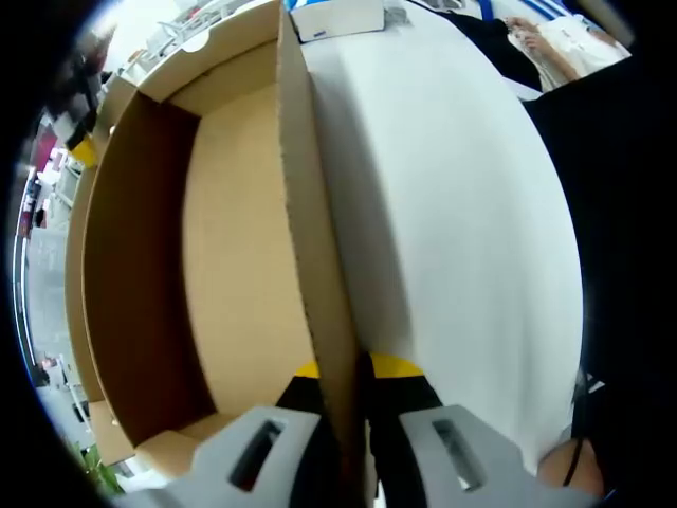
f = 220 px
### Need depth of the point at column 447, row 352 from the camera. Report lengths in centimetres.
About 12.1 cm.

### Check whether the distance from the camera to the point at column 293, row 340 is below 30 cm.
Yes.

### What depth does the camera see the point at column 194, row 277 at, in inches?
About 5.5 in.

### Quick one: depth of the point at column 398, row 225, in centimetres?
About 13.3 cm.

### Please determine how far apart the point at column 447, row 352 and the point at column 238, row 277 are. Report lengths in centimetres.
About 14.5 cm.

